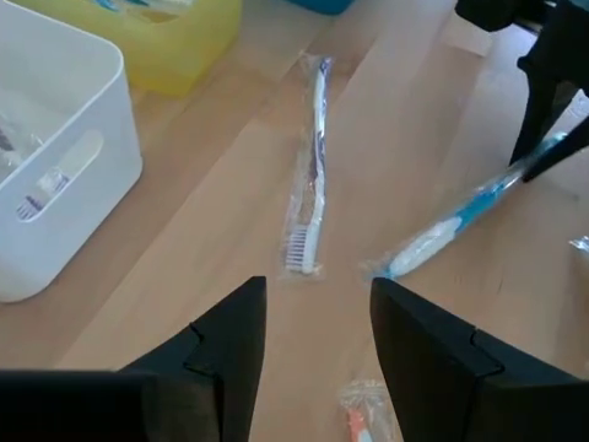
If I'm looking through this camera, how far away is the spot at (322, 77)? No need to be exact. Tell me briefly.
Answer: Approximately 318 millimetres.
the spot at (323, 398) or the spot at (269, 219) nearer to camera
Answer in a sentence.
Answer: The spot at (323, 398) sits closer.
How far do you reckon the spot at (322, 77) is from the spot at (515, 179)? No need to be exact. Tell me briefly.
Answer: Somewhere around 162 millimetres.
How long would a straight line from the spot at (279, 308) to the spot at (323, 398) be? No need to be exact. Tell me briefly.
Answer: Around 52 millimetres, point to point.
How far apart are the spot at (329, 80) and the spot at (269, 219) in real space, point to point? No need to be exact. Tell me briefly.
Answer: Somewhere around 141 millimetres.
